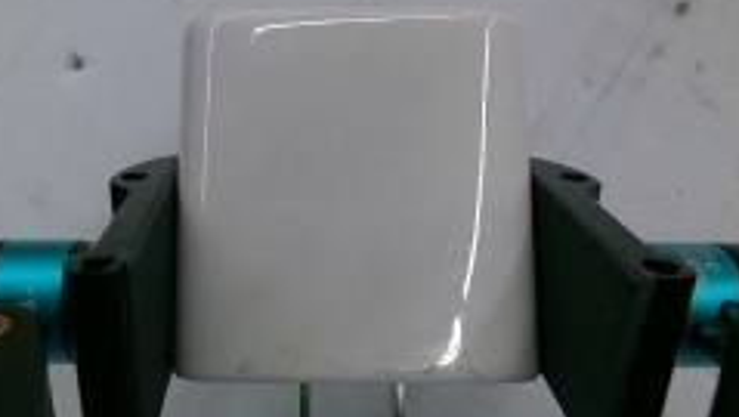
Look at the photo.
**Question:** Would you say the spot at pixel x=115, y=162 or the spot at pixel x=205, y=159 is farther from the camera?
1) the spot at pixel x=115, y=162
2) the spot at pixel x=205, y=159
**Answer:** 1

**Question:** Has the spot at pixel x=388, y=325 got more than 20 centimetres of space between it and the camera?
1) No
2) Yes
**Answer:** 1

**Question:** Is the distance from the camera to the spot at pixel x=718, y=118 smaller than the distance from the camera to the spot at pixel x=255, y=273?
1) Yes
2) No
**Answer:** 2

**Question:** What's the z-distance of the spot at pixel x=657, y=106 from the camera?
1) 9.9 centimetres
2) 6.1 centimetres
3) 16.3 centimetres
4) 3.7 centimetres
**Answer:** 3

